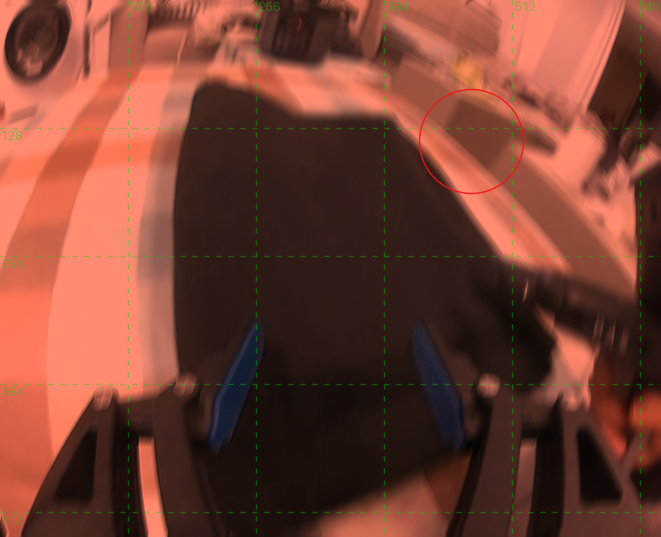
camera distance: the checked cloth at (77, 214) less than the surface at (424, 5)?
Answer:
Yes
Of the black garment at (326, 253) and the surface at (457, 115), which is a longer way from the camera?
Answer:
Of the black garment at (326, 253) and the surface at (457, 115), the more remote from the camera is the surface at (457, 115).
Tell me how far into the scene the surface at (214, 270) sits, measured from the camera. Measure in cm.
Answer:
Seen from the camera, the surface at (214, 270) lies at a depth of 16.9 cm.
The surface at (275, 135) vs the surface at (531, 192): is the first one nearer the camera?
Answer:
Yes
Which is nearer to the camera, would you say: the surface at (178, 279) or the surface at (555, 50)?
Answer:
Looking at the surface at (178, 279) and the surface at (555, 50), the camera sits closer to the surface at (178, 279).
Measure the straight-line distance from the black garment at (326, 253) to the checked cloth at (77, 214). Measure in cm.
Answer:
The distance separating the black garment at (326, 253) and the checked cloth at (77, 214) is roughly 21.0 cm.
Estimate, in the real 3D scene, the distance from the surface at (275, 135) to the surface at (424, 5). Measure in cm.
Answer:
The Euclidean distance from the surface at (275, 135) to the surface at (424, 5) measures 361.7 cm.
